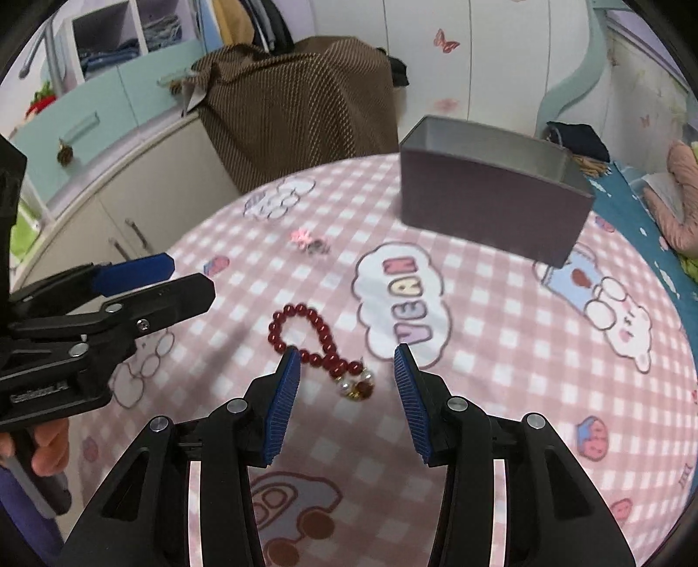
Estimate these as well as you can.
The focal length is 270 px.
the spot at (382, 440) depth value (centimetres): 11.6
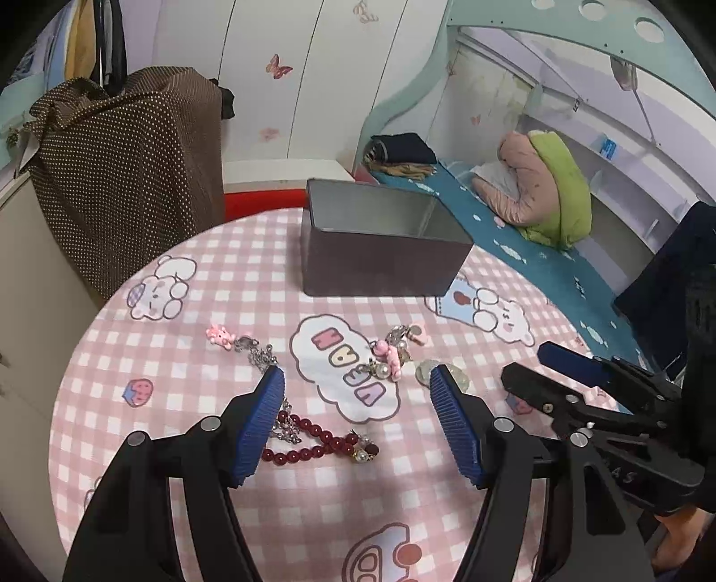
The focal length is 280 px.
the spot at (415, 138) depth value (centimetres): 128.2
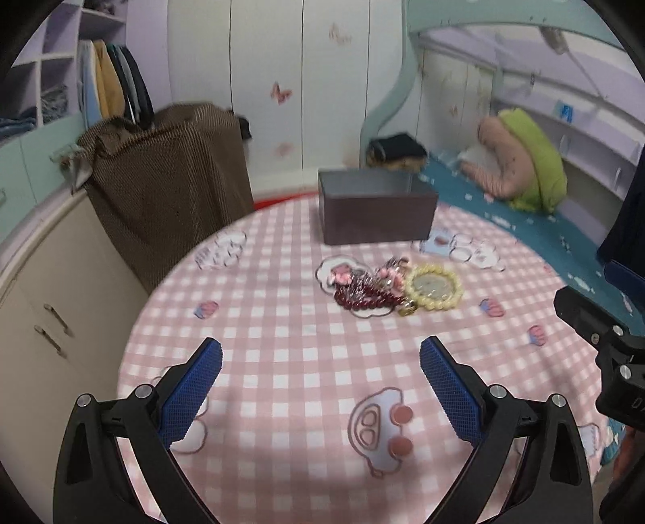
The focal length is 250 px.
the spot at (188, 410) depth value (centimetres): 7.1
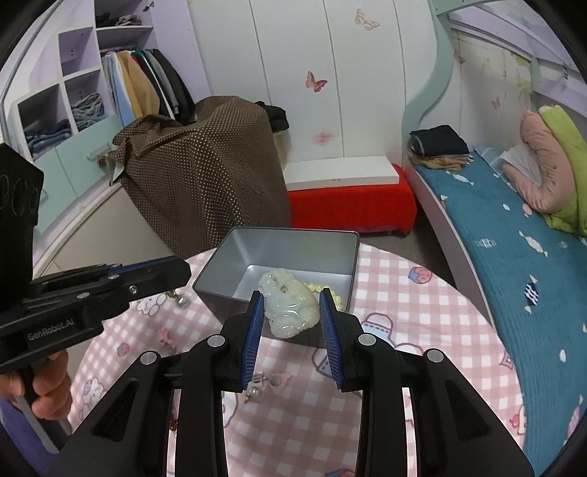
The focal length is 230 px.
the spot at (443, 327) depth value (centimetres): 18.1
